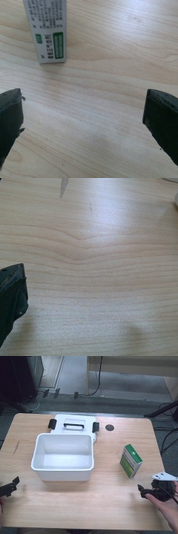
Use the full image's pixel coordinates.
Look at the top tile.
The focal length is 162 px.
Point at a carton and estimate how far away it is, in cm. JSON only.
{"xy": [46, 31], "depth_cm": 12.3}
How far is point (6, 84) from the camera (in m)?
0.15
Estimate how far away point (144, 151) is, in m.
0.14
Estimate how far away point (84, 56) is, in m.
0.17
